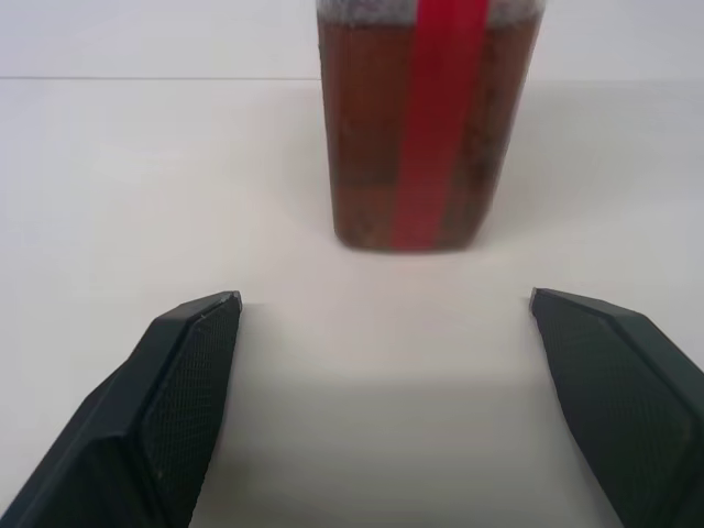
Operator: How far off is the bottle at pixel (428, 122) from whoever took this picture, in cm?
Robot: 8.9 centimetres
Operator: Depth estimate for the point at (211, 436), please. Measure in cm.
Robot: 7.8 centimetres
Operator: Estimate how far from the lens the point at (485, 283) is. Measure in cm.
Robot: 11.4 centimetres
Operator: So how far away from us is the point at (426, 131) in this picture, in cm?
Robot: 9.1 centimetres
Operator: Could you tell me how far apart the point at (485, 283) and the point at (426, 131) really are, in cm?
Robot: 4.5 centimetres
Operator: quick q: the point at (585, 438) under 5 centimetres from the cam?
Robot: no
